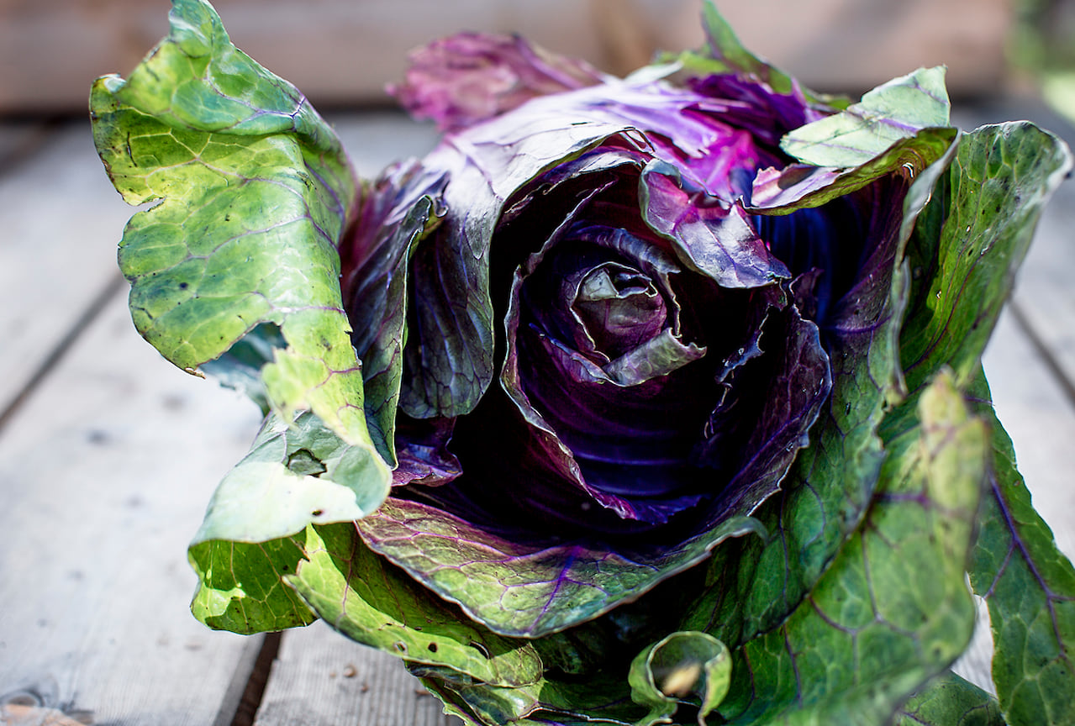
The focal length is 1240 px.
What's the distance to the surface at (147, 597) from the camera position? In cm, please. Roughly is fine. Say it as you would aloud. Forty-one centimetres.
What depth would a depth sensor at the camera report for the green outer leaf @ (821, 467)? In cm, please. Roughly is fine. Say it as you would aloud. Thirty centimetres.
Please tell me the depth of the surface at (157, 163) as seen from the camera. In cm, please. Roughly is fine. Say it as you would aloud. Thirty-two centimetres.
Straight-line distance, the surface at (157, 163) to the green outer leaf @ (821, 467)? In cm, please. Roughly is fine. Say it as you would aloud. Eighteen centimetres.
